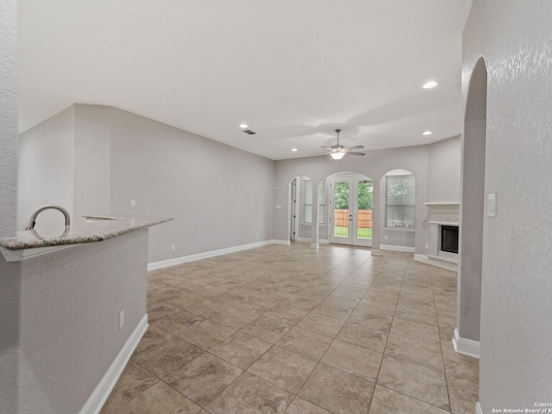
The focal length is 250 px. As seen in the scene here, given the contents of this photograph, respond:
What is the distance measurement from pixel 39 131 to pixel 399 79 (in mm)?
6677

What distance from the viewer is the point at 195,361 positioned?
1986 millimetres

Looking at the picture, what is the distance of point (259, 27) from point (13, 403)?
2.85 meters

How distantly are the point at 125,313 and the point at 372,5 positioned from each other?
316 centimetres

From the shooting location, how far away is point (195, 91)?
3.50 meters

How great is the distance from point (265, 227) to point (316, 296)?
4755 millimetres

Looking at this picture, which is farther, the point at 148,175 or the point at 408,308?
the point at 148,175

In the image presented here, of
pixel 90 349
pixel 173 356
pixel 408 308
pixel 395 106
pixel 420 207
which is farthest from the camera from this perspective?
pixel 420 207

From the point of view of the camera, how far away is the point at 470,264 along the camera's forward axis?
2221 mm

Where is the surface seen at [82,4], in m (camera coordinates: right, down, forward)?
(-1.59, -1.66, 1.98)

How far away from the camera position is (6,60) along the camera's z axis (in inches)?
32.8

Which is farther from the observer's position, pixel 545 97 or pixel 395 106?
pixel 395 106

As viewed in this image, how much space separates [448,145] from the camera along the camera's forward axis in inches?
234

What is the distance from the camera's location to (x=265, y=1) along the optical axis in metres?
1.99

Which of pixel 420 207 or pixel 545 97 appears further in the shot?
pixel 420 207

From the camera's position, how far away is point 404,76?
10.3 feet

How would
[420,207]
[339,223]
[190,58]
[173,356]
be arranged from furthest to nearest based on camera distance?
[339,223], [420,207], [190,58], [173,356]

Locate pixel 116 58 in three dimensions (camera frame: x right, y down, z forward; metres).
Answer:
(-1.77, -1.64, 2.70)

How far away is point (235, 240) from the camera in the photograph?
22.5ft

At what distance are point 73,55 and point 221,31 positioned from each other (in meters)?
1.73

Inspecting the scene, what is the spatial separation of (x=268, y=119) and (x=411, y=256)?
5233mm

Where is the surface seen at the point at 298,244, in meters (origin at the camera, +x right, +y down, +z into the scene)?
(0.70, 1.25, 8.32)

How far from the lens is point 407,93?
3611 mm
